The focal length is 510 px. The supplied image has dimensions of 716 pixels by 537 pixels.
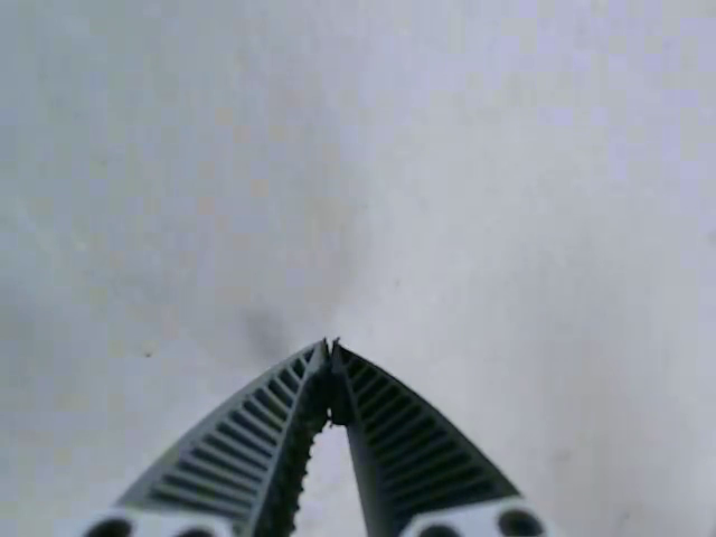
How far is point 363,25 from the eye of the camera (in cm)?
12.4

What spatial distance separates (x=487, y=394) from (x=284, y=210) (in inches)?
2.97

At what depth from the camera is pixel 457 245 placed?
13.6 centimetres

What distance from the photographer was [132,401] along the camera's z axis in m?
0.13

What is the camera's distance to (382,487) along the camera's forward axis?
0.292 feet

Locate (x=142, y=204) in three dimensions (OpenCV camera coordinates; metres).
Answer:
(-0.049, -0.014, 0.122)

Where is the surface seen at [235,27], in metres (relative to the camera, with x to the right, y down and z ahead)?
(-0.026, -0.055, 0.120)

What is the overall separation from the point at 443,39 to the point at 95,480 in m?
0.14

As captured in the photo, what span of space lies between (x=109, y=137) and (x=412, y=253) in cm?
7.9

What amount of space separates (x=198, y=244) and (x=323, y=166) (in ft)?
0.12

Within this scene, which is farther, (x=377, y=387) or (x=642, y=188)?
(x=642, y=188)

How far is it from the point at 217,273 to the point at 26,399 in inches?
2.18

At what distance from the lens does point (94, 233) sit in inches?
4.79

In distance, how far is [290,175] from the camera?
0.415 ft

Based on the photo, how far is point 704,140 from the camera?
0.466ft

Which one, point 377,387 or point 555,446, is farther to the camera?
point 555,446

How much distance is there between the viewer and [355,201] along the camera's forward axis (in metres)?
0.13

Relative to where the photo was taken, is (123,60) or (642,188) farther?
(642,188)

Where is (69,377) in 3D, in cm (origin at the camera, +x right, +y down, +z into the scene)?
(-6.8, 2.8, 12.5)

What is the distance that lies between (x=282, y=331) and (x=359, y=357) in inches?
0.97

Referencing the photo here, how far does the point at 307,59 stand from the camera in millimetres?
123
